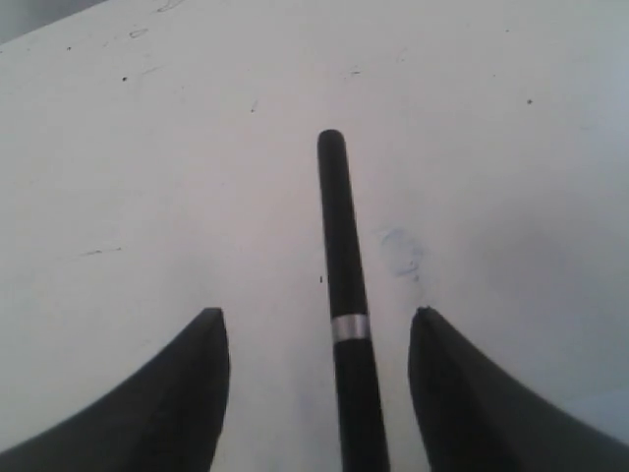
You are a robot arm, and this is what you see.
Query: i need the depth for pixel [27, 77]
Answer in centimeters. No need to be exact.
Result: 28 cm.
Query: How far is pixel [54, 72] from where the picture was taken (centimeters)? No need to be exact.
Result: 28 cm.
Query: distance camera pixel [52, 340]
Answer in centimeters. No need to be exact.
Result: 18 cm.
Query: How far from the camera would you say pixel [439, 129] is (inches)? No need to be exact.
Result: 8 in.
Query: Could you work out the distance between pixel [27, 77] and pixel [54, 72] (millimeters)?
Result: 17 mm.
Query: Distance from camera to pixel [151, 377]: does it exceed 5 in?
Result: No.
